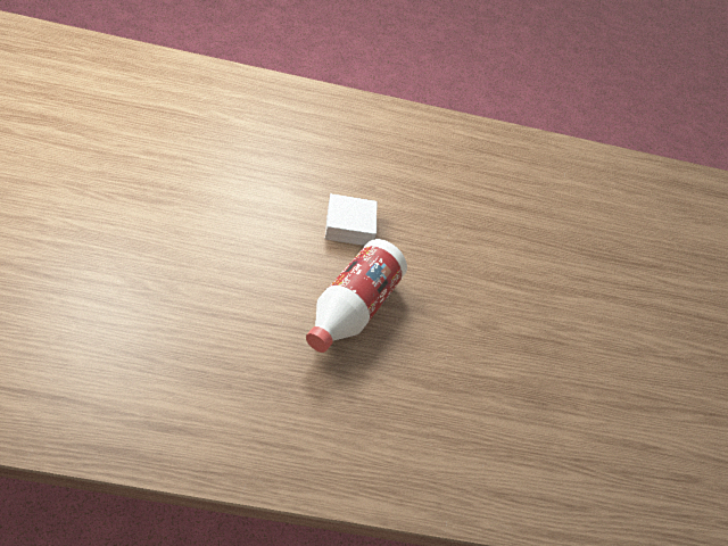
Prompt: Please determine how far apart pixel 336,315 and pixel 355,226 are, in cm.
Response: 18.2

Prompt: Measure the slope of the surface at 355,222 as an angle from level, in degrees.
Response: 0

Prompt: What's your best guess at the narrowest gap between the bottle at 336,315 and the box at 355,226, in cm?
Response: 3.6

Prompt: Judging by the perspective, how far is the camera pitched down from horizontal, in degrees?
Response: 49

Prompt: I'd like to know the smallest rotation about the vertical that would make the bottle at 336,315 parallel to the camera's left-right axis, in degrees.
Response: 59

